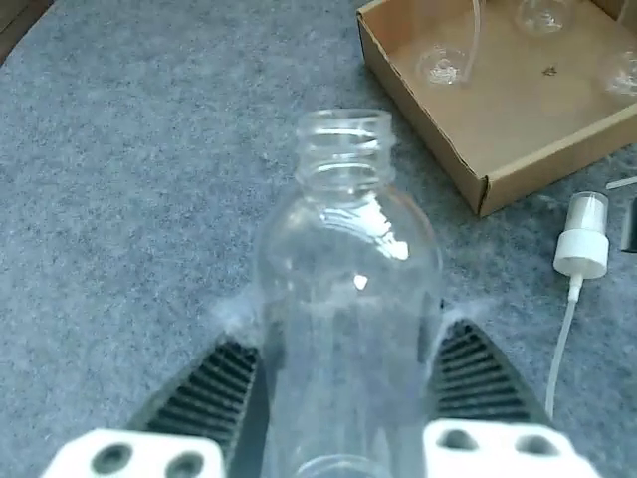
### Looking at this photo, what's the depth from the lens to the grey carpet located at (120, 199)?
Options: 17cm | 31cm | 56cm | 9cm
31cm

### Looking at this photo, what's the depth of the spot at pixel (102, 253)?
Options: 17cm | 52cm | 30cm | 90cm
30cm

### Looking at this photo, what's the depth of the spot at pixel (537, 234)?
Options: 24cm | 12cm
24cm

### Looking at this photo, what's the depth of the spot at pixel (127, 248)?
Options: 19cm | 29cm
29cm

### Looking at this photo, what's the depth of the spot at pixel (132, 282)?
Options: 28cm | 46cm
28cm

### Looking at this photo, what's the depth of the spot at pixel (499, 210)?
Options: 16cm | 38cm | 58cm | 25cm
25cm

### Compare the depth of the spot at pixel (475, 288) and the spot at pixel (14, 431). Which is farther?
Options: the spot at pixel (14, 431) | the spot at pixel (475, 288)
the spot at pixel (14, 431)

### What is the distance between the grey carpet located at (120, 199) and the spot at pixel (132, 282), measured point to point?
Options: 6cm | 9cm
6cm

